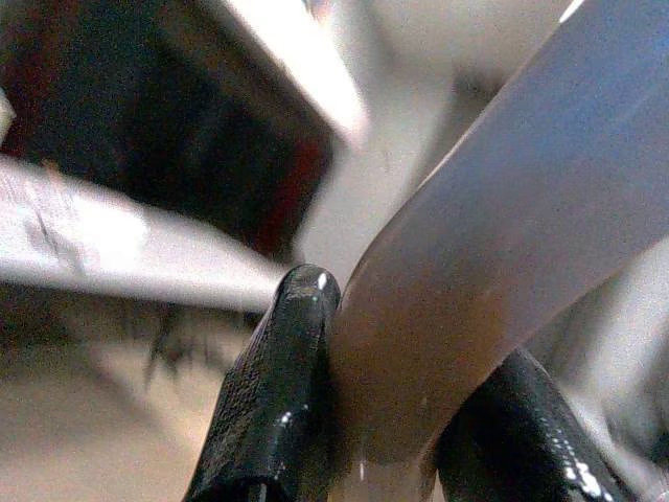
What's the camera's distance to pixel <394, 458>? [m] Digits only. 0.063
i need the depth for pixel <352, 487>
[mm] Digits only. 67
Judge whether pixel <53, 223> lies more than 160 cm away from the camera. No.
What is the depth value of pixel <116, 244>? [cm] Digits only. 90.1
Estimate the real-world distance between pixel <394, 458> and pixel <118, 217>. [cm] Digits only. 106.1
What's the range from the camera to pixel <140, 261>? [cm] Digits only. 87.3
